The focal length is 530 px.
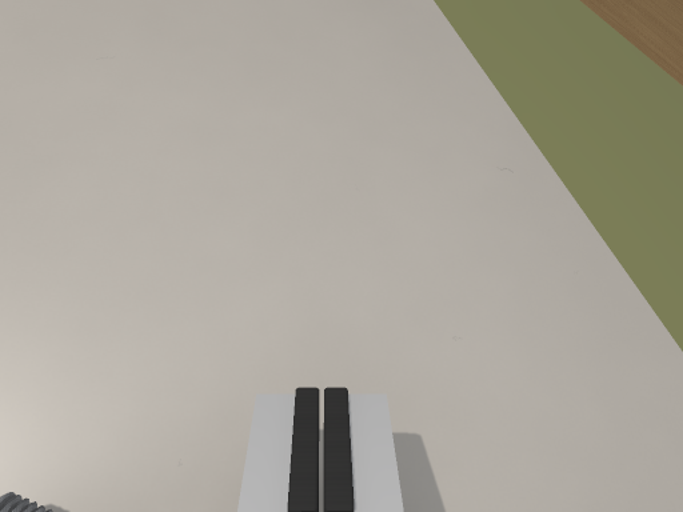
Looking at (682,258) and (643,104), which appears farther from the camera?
(643,104)

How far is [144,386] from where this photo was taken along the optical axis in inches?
5.51

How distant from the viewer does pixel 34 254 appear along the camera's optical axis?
0.153 m

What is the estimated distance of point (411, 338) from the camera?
0.527 ft

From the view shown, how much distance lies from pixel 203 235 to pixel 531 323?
0.108 metres

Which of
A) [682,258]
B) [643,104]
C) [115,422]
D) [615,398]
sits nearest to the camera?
[115,422]

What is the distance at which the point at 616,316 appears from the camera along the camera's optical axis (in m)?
0.178

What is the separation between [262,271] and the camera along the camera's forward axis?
0.535 feet

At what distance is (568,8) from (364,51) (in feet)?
0.399

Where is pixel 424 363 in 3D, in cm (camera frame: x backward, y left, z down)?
(-15.7, -2.5, 3.2)

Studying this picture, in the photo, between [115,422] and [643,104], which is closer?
[115,422]

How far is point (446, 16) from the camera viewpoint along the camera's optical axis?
0.247 metres

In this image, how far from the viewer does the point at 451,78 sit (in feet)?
0.736

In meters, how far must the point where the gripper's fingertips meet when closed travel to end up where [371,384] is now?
0.028

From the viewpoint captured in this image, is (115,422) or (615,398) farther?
(615,398)

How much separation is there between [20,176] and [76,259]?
0.036 meters

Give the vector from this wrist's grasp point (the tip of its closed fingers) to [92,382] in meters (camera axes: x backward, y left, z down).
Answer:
(-0.011, 0.060, -0.009)

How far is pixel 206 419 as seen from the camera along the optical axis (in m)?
0.139

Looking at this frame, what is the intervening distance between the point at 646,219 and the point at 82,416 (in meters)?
0.204

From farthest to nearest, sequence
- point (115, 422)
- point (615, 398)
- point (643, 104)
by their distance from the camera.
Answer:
point (643, 104), point (615, 398), point (115, 422)

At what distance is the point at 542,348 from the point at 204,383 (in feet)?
0.338

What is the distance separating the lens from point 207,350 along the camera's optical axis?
0.485ft

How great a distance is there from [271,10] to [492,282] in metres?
0.148

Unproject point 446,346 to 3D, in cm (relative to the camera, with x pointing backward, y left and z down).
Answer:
(-16.1, -3.2, 2.7)

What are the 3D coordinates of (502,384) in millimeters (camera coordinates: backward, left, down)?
(-158, -48, 38)

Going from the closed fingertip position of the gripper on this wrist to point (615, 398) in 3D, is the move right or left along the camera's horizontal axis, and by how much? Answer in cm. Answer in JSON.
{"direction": "right", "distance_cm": 8.9}
